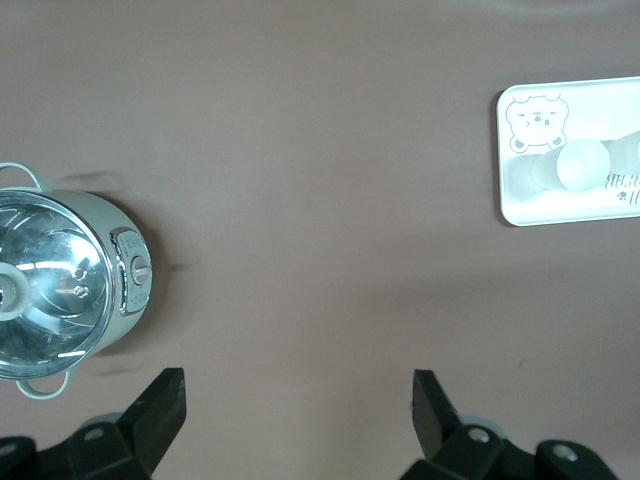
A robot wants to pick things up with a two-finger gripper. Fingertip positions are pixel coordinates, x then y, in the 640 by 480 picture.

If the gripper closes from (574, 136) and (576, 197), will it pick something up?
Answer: Yes

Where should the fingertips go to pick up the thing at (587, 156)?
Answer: [[566, 136], [573, 198]]

